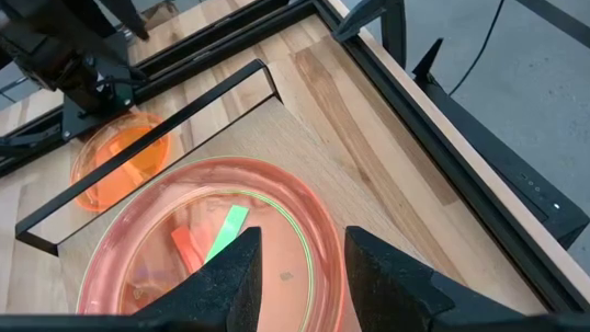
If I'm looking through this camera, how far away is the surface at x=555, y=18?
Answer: 1478mm.
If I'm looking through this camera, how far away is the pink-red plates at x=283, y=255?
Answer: 197mm.
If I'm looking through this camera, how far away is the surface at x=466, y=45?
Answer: 1504mm.
